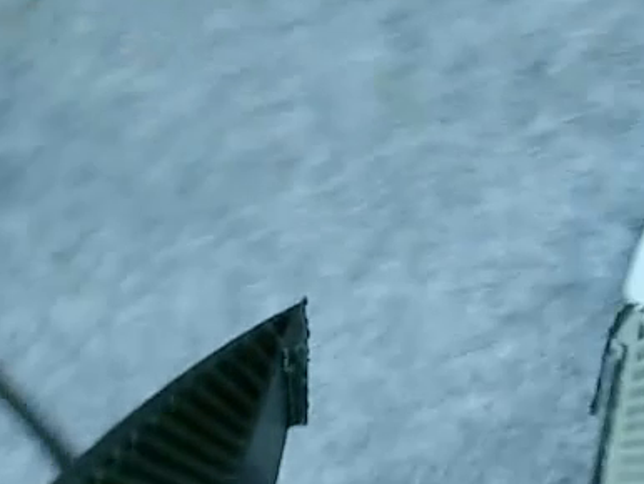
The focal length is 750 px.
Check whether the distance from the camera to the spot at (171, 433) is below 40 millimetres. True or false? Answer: False.
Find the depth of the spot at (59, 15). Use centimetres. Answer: 16.1 centimetres.
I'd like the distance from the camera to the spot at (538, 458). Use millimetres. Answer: 222 millimetres.
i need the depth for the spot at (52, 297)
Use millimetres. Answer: 195 millimetres.
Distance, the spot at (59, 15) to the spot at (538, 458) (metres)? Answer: 0.174 metres.
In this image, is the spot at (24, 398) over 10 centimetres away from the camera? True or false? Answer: True.
